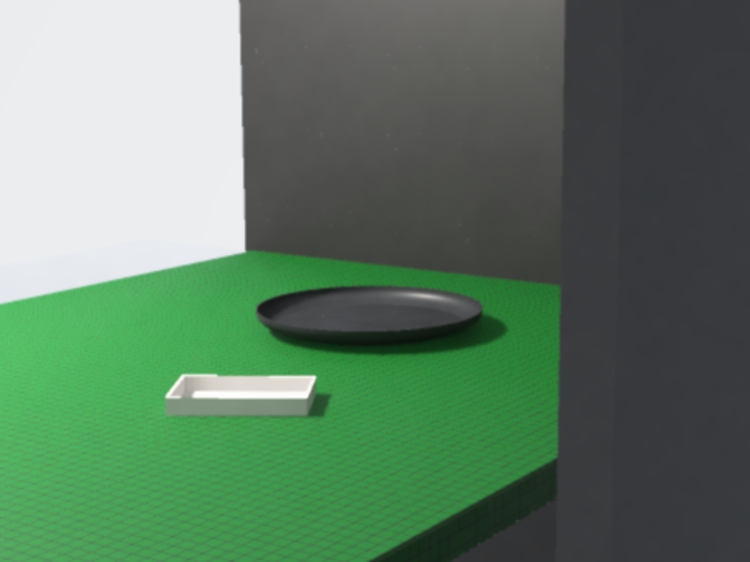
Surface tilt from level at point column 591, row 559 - 90°
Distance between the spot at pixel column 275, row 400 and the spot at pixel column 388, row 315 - 357mm
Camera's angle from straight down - 79°
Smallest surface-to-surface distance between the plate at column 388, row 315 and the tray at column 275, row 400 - 135mm
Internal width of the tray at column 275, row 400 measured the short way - 63mm
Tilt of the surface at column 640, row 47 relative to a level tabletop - 90°
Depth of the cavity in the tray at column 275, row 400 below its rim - 13mm
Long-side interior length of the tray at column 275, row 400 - 106mm
